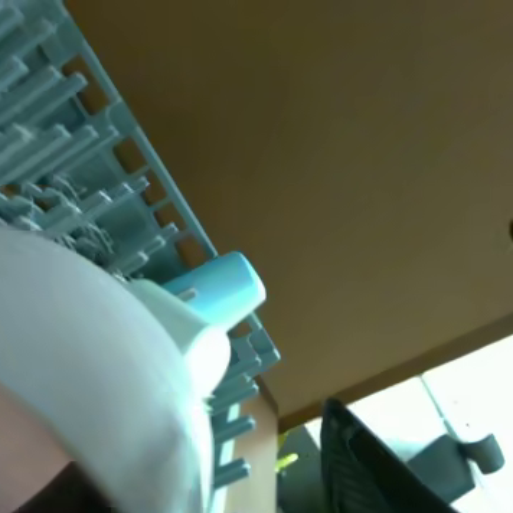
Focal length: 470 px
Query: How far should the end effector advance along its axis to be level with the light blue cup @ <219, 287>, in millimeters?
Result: 314 millimeters
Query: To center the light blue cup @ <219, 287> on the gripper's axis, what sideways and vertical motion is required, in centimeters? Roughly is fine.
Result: Left by 2 centimeters; down by 15 centimeters
